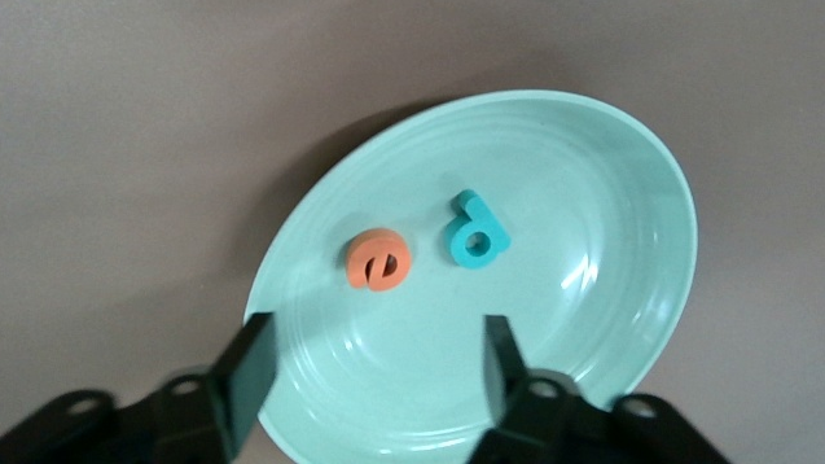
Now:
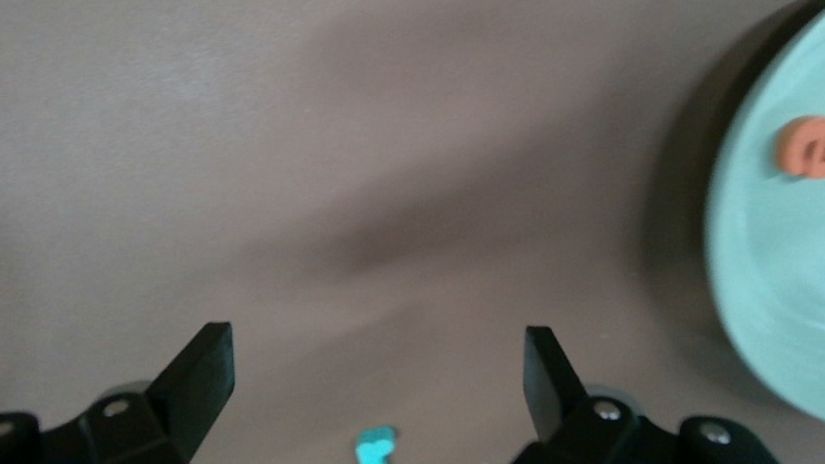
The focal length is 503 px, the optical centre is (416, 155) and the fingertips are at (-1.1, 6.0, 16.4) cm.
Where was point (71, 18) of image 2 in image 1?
out of view
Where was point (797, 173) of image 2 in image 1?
[355, 281]
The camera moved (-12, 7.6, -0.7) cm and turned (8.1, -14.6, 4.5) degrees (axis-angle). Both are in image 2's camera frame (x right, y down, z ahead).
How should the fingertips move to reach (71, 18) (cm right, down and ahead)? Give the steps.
Match in image 1: out of view, so can't triangulate
Estimated depth ~ 18.3 cm
Right of the camera = (x - centre x) * depth / focal length = (71 - 416) * 18.3 / 503 = -12.6 cm
Down from the camera = (y - centre y) * depth / focal length = (18 - 155) * 18.3 / 503 = -5.0 cm
Offset = (right, down, depth) - fingertips = (-12.6, -5.0, 18.3) - (-1.1, 6.0, 16.4) = (-11.5, -11.0, 1.9) cm
Between the fingers? no
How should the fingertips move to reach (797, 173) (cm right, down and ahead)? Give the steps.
Match in image 1: (355, 281)
Lens distortion: small
With the camera's turn undone = (355, 281) rotated by (-8.1, 14.6, -4.5) degrees = (498, 360)
Shift in x = 498 - 797 = -299 px
Pixels from centre = 498 - 416 = 82 px
Depth = (focal length * move right - pixels from centre * move ahead) / shift = (503 * (-12) - 82 * (-0.7)) / (-299) = (-6036 - (-57.4)) / (-299) = -5978.6 / (-299) = 20.0 cm
Right of the camera ~ 15.3 cm
Down from the camera ~ 0.7 cm
Offset = (right, down, depth) - fingertips = (15.3, 0.7, 20.0) - (-1.1, 6.0, 16.4) = (16.4, -5.3, 3.6) cm
Between the fingers? no
